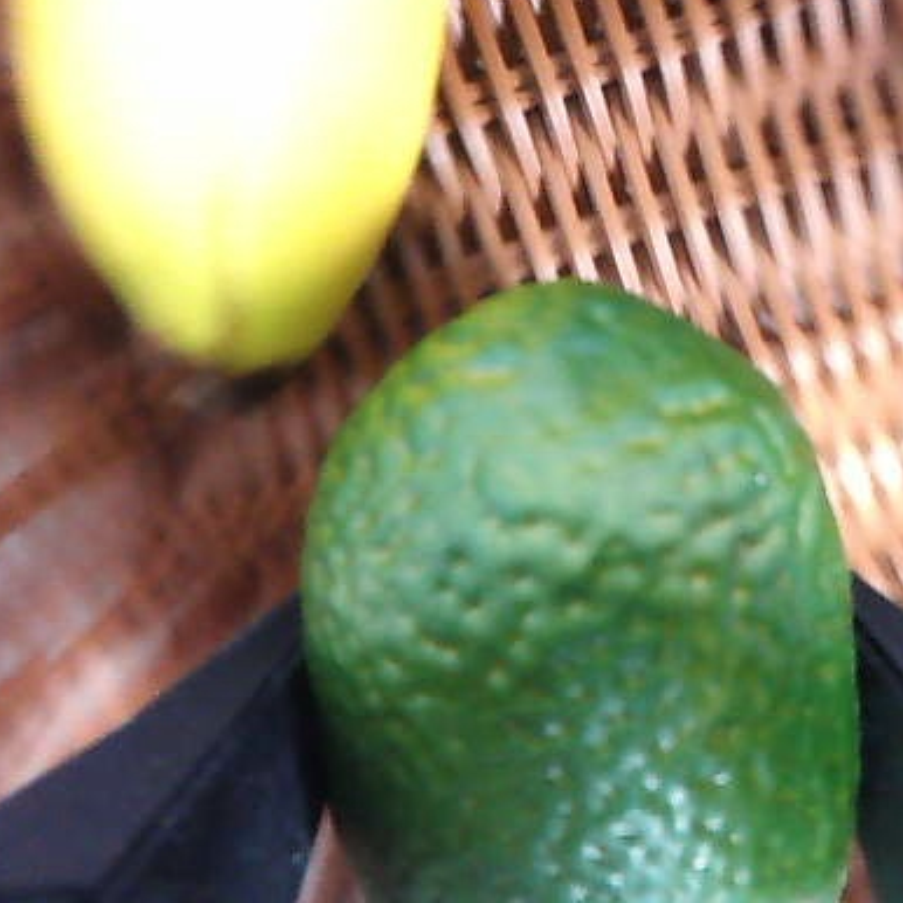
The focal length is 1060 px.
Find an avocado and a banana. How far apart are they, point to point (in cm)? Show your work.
Avocado: pixel (586, 600), depth ≈ 8.0 cm
Banana: pixel (232, 38), depth ≈ 9.9 cm
Gap across the image ≈ 5.8 cm
Depth gap = 9.9 - 8.0 = 1.9 cm
Distance = sqrt(gap across the image^2 + depth gap^2) = sqrt(5.8^2 + 1.9^2) = 6.1 cm
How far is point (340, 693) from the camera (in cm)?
8.9
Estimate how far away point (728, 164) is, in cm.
14.5
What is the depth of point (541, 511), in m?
0.08
